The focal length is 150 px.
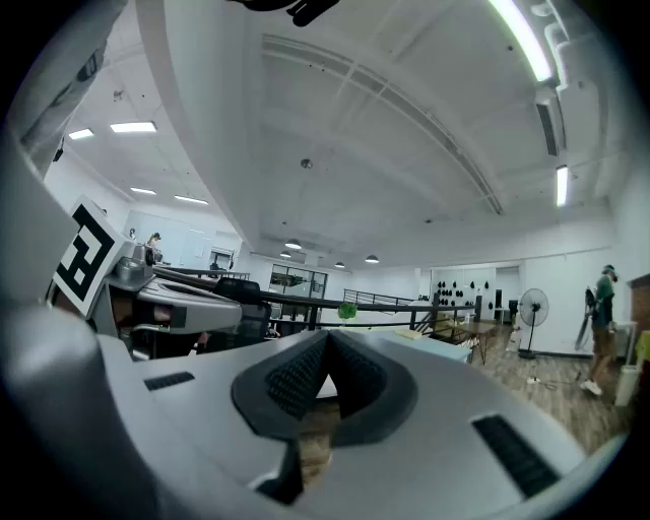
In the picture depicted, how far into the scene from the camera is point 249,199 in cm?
322.2

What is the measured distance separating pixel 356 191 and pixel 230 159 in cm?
273.4

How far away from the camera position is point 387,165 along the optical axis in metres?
2.609

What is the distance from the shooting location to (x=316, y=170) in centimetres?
294.8

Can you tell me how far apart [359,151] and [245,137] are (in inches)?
75.34

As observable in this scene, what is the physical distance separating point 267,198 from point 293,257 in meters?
3.883

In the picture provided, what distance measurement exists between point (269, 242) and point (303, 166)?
5474 millimetres

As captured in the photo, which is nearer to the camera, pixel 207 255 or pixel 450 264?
pixel 450 264

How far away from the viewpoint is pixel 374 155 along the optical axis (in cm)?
245.6

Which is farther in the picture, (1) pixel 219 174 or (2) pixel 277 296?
(1) pixel 219 174

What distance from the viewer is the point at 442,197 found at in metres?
3.105

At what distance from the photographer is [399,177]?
2.848m

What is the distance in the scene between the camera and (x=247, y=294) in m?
1.030

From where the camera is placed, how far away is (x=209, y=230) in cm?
471.7

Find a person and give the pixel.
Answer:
(603, 315)

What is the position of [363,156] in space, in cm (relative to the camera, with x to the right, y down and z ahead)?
(62.2, -185.1, 252.0)

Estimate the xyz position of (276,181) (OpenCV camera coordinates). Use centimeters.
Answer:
(-125.0, -178.1, 330.7)

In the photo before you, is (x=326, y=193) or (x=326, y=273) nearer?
(x=326, y=193)
